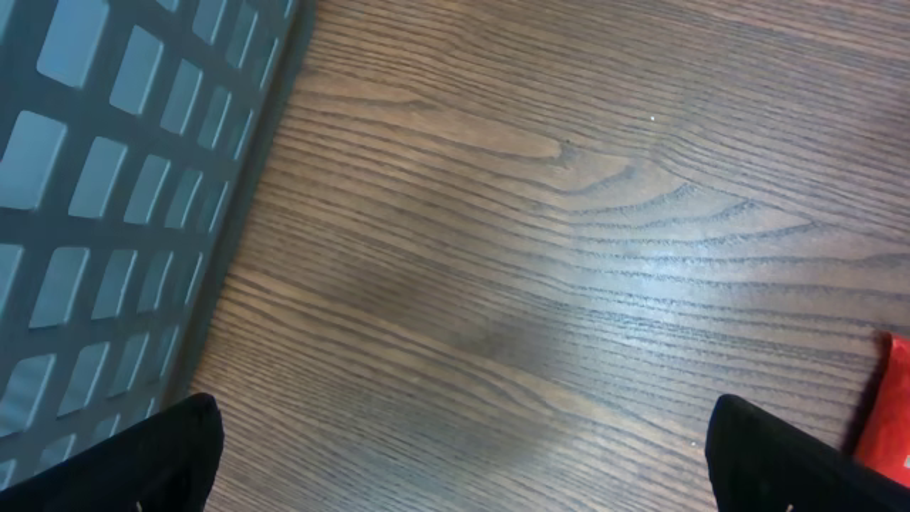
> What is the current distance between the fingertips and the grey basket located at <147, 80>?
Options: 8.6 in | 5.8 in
5.8 in
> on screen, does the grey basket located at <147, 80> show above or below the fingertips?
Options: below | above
above
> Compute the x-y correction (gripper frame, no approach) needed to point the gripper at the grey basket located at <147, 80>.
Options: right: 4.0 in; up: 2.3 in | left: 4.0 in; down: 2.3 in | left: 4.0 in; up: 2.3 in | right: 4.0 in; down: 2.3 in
left: 4.0 in; up: 2.3 in
